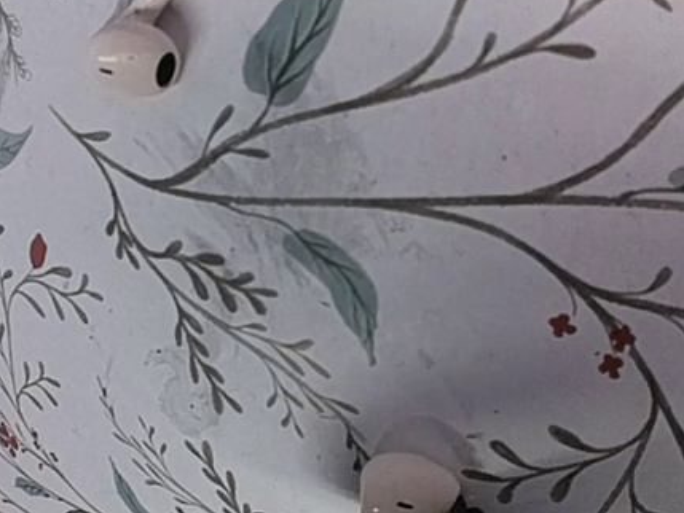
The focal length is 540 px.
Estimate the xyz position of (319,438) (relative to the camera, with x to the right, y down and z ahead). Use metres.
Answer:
(-0.005, 0.037, 0.105)

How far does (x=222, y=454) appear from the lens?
119mm

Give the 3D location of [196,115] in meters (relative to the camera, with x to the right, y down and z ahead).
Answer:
(-0.028, -0.027, 0.099)

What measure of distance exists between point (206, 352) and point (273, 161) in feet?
0.147

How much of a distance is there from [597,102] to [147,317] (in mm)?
101

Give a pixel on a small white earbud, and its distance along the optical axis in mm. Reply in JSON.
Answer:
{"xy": [405, 491], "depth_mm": 92}

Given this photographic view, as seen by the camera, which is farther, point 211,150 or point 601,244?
point 211,150

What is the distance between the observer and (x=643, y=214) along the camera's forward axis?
2.75 inches

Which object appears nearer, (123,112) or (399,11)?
(399,11)

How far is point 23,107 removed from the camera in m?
0.124

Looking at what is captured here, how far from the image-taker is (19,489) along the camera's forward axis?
186 millimetres

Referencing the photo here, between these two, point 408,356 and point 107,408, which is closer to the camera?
point 408,356

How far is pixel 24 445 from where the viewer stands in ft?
0.557

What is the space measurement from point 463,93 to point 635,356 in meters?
0.048

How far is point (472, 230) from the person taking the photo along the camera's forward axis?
82 millimetres

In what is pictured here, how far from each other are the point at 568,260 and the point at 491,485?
0.145 ft

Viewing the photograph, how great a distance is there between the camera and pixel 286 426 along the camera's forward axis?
108 mm

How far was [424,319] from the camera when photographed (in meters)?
0.089
